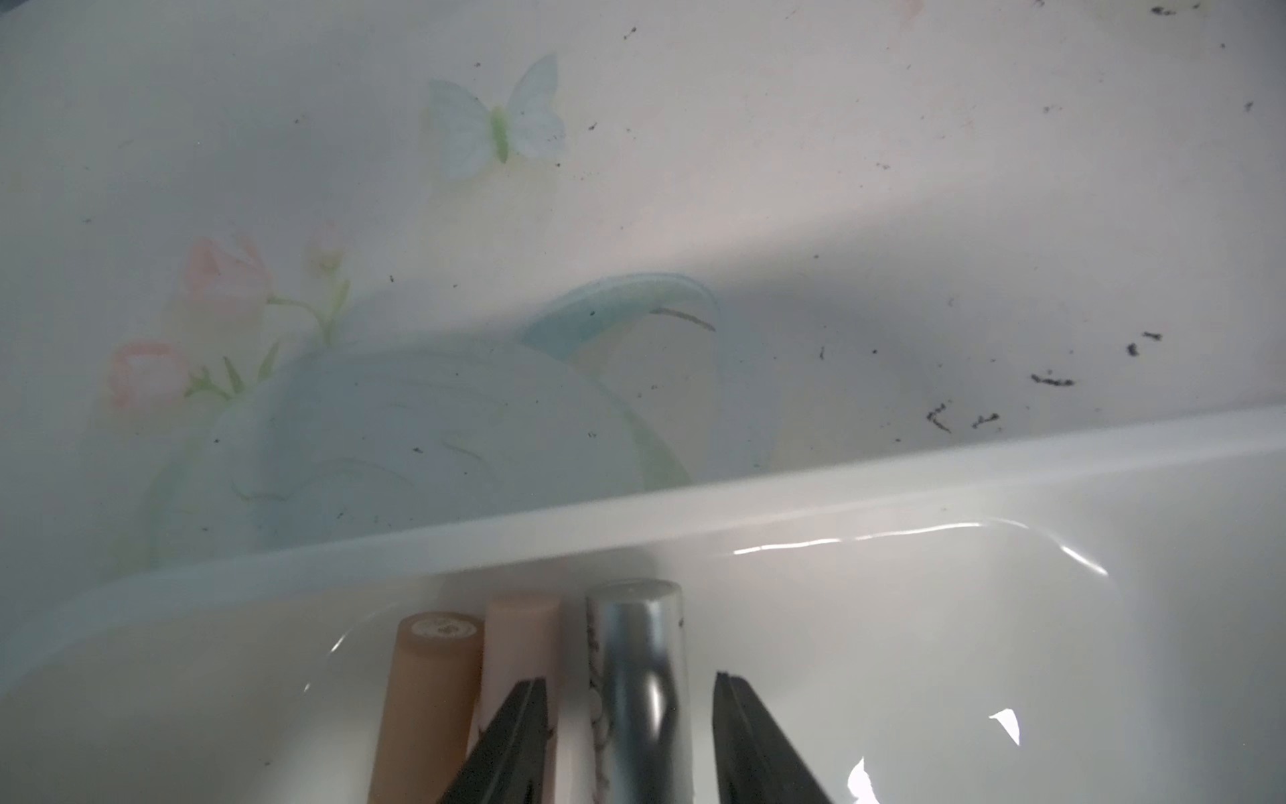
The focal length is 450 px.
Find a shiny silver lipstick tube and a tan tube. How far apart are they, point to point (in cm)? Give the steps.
Shiny silver lipstick tube: at (635, 669), depth ≈ 9.0 cm
Tan tube: at (423, 697), depth ≈ 10.4 cm
Difference in the image plane ≈ 5.1 cm
Depth difference = 10.4 - 9.0 = 1.4 cm
Straight-line distance = √(difference in the image plane² + depth difference²) = √(5.1² + 1.4²) = 5.3 cm
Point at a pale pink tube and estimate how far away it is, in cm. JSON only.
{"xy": [518, 642], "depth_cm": 10.5}
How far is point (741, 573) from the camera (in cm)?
11.7
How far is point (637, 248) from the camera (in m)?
0.129
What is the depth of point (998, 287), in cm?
12.1
